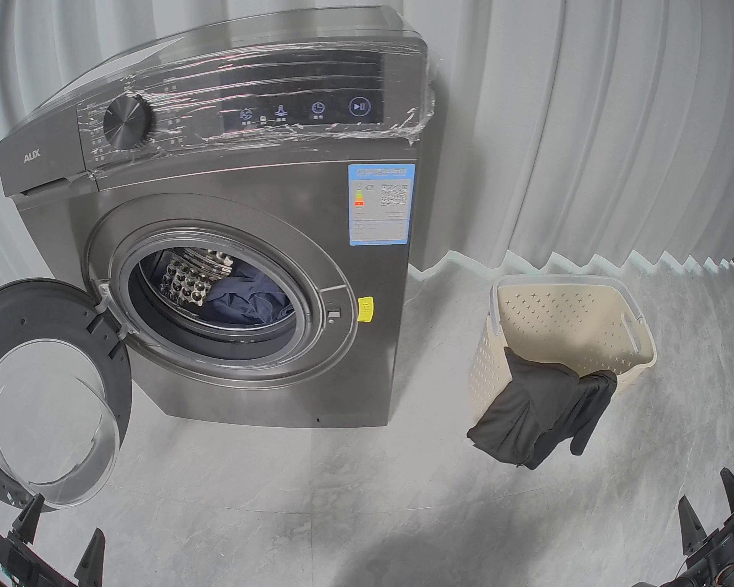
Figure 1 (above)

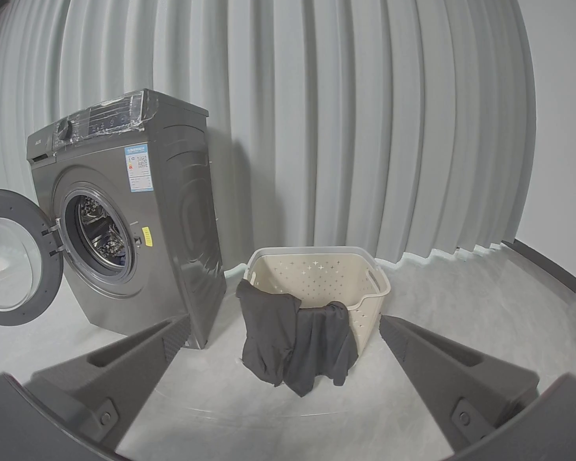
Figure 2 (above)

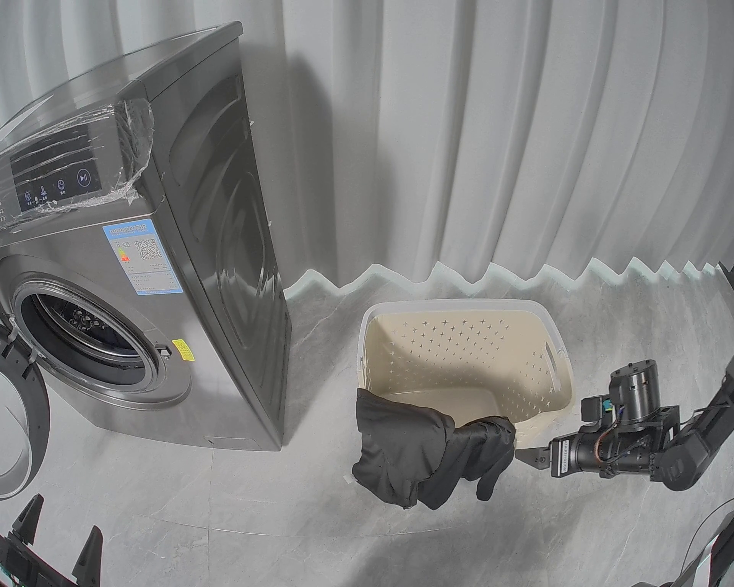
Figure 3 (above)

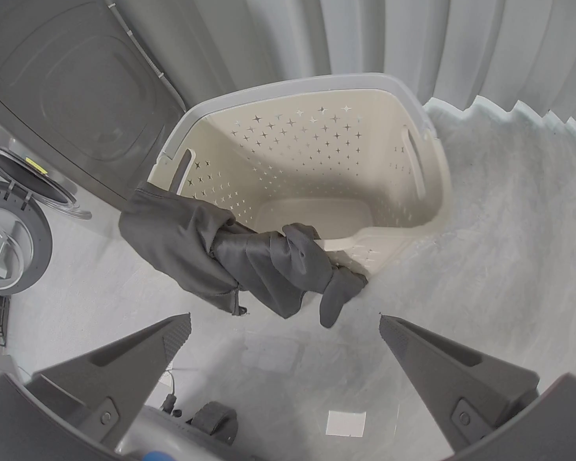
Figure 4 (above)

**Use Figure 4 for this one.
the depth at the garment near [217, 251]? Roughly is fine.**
228 millimetres.

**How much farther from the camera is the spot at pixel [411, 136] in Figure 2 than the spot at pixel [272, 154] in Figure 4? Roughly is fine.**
443 millimetres.

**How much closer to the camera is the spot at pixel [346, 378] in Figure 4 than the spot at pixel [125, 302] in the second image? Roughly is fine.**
174 millimetres.

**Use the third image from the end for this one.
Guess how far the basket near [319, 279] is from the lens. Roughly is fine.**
737 millimetres.

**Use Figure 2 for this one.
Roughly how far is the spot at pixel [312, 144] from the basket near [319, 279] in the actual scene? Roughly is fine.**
603 millimetres.

